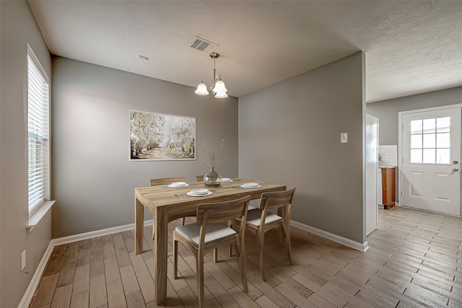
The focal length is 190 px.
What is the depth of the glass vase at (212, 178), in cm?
235.5
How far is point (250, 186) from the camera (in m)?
2.361
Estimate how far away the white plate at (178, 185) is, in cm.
236.5
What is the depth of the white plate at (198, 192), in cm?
193.8
